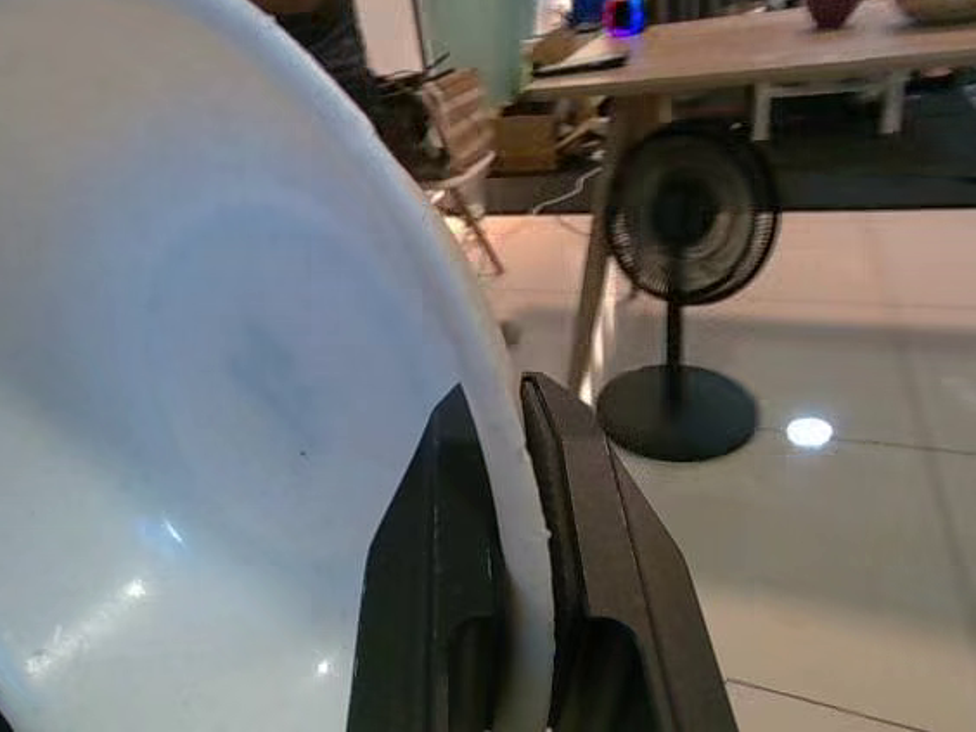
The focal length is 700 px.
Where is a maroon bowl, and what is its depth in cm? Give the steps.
Pixel: (831, 4)
Edge pixels: (807, 6), (857, 6)
Apparent span = 857 − 807 = 50 px
True span ≈ 7.4 cm
Depth = focal length × true span ÷ apparent span = 700 × 7.4 ÷ 50 = 103.6 cm
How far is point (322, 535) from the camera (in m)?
0.13
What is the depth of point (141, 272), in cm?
12.9
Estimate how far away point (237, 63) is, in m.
0.07
